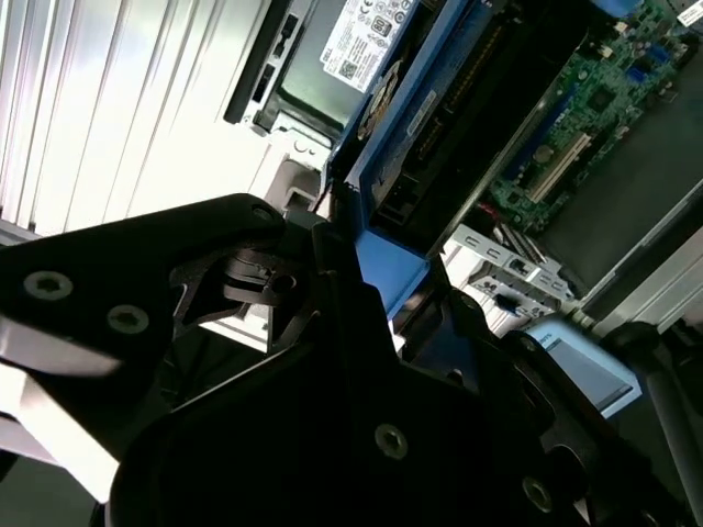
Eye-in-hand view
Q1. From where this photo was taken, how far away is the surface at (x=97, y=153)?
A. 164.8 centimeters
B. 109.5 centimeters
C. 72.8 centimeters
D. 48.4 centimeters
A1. D

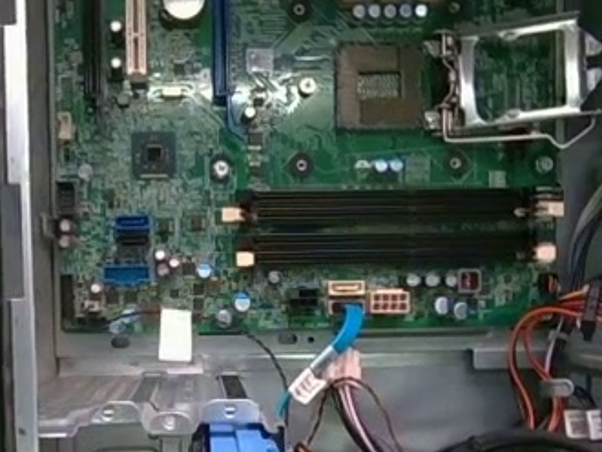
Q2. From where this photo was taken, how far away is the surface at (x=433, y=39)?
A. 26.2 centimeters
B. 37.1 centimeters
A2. B

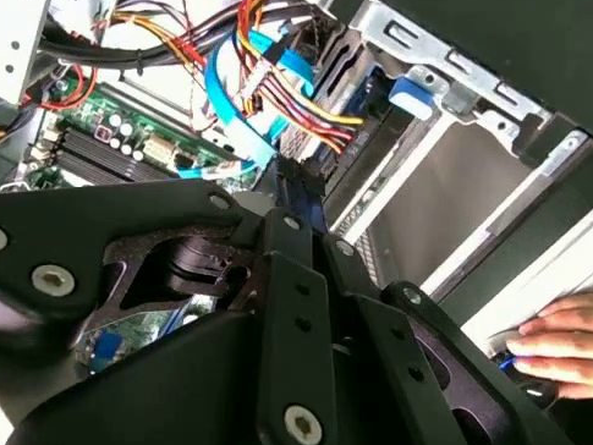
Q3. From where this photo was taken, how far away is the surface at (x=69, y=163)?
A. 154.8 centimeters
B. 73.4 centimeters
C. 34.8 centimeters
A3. C

